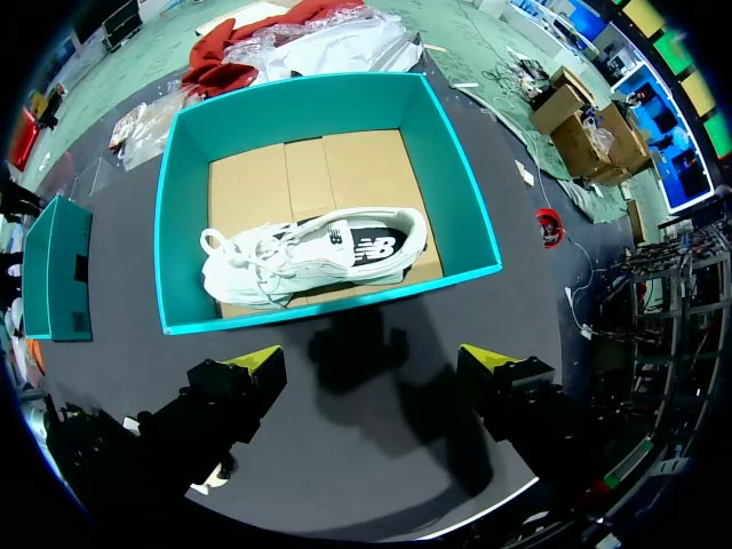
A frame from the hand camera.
Find the distance between the surface at 331,398 and the camera. Answer: about 317 mm
Could you estimate how far the surface at 515,214 is from the camera? Answer: about 423 mm
I'd like the distance from the camera to the surface at 331,184. Answer: about 363 mm
Estimate depth: the surface at 342,275. Answer: about 242 mm
Checking: how far is the surface at 240,255 from the surface at 312,412? Answer: about 248 mm
Find the depth of the surface at 312,412. Answer: about 309 mm
quick q: the surface at 240,255 farther from cam than the surface at 405,228? Return a boolean. Answer: false
